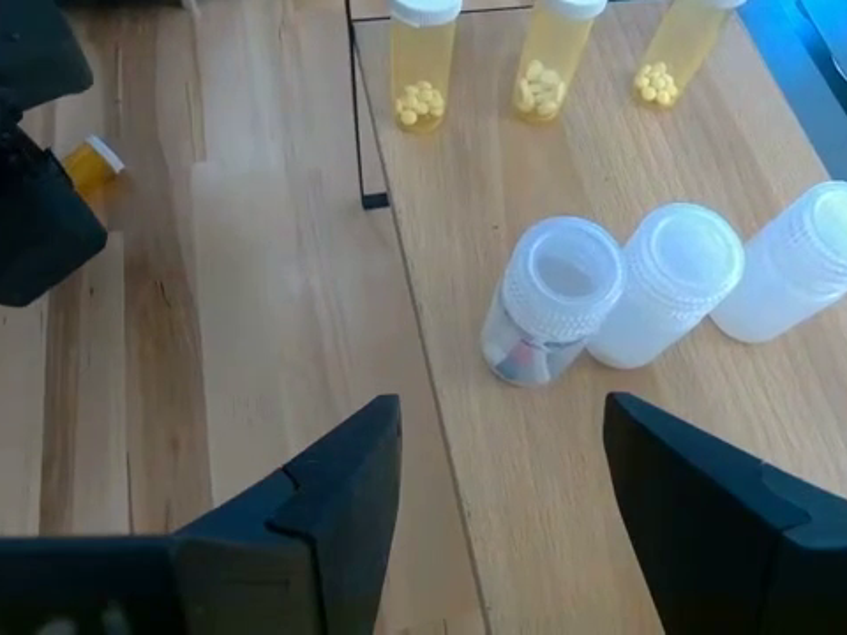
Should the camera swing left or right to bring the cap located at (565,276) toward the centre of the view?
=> right
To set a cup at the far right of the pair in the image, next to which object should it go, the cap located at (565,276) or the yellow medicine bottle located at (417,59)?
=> the cap
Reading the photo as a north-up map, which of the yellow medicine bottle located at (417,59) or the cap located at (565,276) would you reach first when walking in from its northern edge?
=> the yellow medicine bottle
